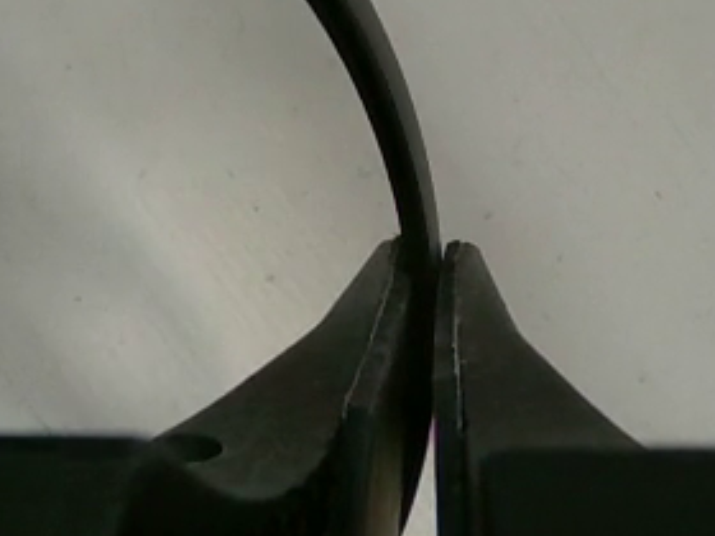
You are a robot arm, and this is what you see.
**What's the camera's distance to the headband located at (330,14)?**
About 11.6 cm

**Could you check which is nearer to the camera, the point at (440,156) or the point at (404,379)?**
The point at (404,379)

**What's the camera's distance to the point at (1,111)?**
About 33.0 cm

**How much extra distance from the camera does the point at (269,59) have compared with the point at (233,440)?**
About 26.6 cm

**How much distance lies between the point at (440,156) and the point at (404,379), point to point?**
About 26.4 cm

